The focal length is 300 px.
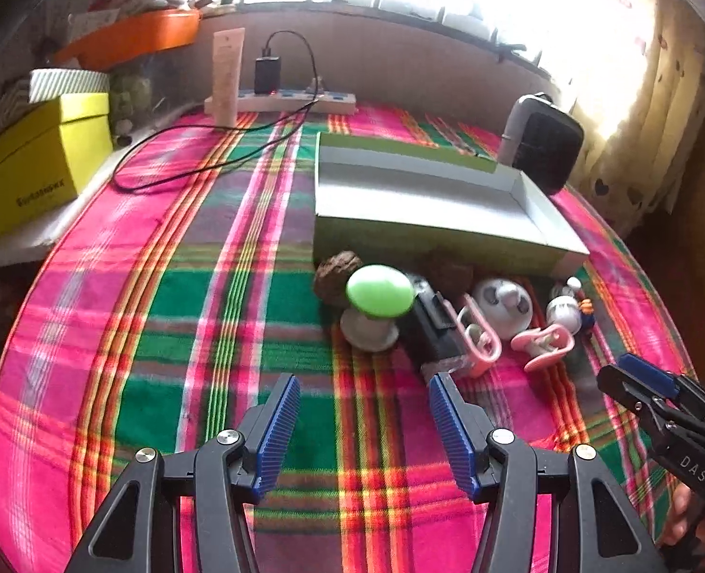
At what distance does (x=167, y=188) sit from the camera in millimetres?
230

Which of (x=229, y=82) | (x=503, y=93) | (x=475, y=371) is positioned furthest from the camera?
(x=503, y=93)

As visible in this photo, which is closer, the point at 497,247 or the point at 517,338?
the point at 517,338

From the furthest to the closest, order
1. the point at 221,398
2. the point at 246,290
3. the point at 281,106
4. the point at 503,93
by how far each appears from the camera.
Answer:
the point at 503,93 → the point at 281,106 → the point at 246,290 → the point at 221,398

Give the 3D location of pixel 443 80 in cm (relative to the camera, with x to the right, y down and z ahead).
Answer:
(19.4, -45.9, 51.3)

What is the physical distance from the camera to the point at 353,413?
129 mm

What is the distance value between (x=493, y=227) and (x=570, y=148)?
21.4 centimetres

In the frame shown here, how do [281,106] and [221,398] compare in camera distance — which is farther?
[281,106]

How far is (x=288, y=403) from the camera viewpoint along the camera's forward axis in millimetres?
101

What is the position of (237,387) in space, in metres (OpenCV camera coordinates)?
(-0.056, 0.048, 0.129)

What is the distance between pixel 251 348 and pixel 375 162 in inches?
8.90

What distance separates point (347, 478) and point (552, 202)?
438 millimetres

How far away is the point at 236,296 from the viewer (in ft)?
0.534

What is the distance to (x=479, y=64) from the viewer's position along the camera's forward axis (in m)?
0.481

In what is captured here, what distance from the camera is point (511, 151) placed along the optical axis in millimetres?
322

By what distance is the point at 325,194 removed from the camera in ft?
0.792

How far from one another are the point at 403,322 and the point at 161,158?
0.324m

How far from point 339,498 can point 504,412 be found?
99 millimetres

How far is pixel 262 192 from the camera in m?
0.237

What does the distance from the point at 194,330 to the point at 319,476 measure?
100mm

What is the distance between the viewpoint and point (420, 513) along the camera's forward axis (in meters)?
0.099

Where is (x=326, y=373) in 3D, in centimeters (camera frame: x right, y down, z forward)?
(-1.3, 4.3, 14.1)

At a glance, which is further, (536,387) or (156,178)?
(156,178)
